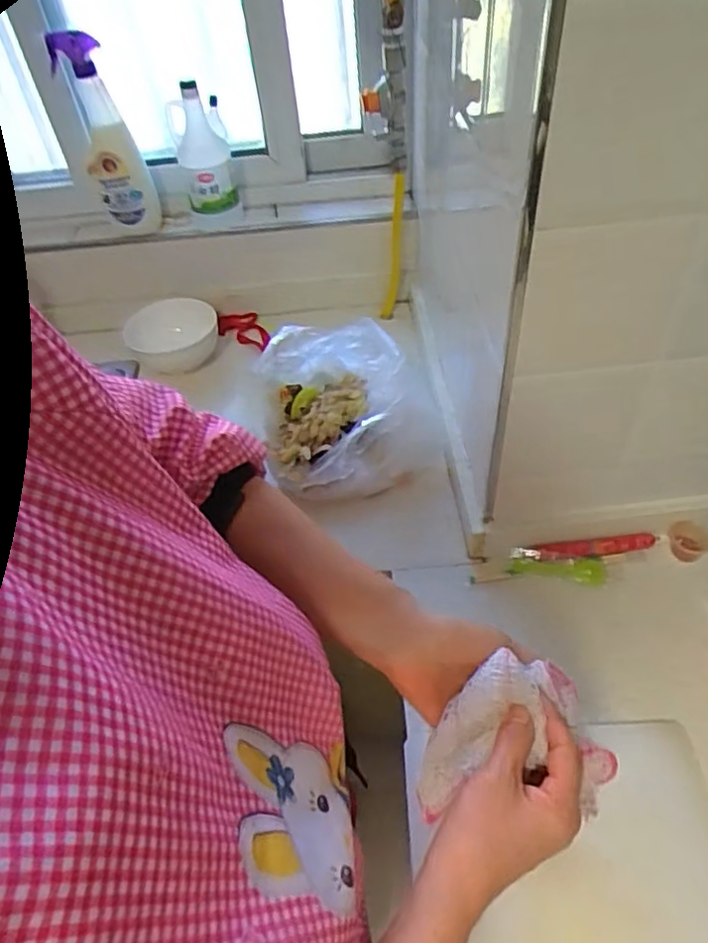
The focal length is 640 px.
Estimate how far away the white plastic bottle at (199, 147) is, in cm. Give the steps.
Edge pixels: (186, 80), (217, 216)
True size ≈ 23.1 cm
Size in the image = sqrt((217 - 186)^2 + (216 - 80)^2) = 139 px
Depth = focal length * true size / size in the image = 640 * 23.1 / 139 = 106.4 cm
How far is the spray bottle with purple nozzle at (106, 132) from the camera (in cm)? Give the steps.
Edge pixels: (62, 30), (144, 235)
True size ≈ 36.1 cm
Size in the image = sqrt((144 - 62)^2 + (235 - 30)^2) = 221 px
Depth = focal length * true size / size in the image = 640 * 36.1 / 221 = 104.5 cm
